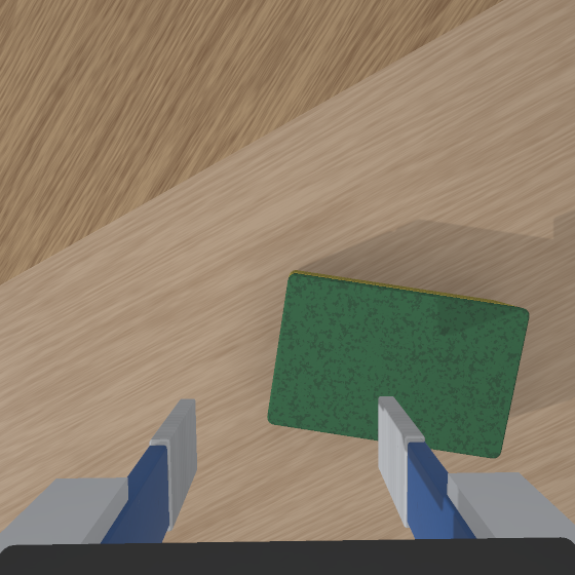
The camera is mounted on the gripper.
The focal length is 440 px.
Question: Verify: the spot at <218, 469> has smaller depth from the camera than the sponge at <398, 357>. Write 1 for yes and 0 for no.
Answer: 0

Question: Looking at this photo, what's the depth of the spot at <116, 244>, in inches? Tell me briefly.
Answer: Estimated at 9.1 in.

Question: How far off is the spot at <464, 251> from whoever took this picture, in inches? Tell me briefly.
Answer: I'd say 8.9 in.

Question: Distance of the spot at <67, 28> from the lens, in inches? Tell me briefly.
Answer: Around 8.7 in.

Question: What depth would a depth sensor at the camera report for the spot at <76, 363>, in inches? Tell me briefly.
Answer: Around 9.3 in.

